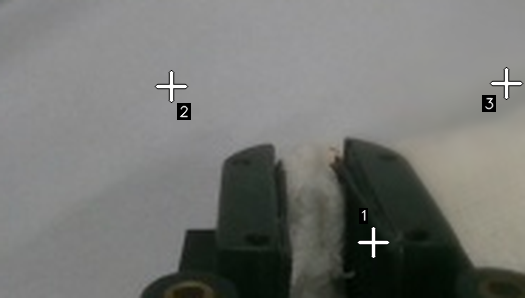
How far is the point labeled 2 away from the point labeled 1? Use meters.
0.062 meters
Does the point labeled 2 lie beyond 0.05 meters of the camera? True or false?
true
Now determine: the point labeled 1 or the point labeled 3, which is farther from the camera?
the point labeled 3
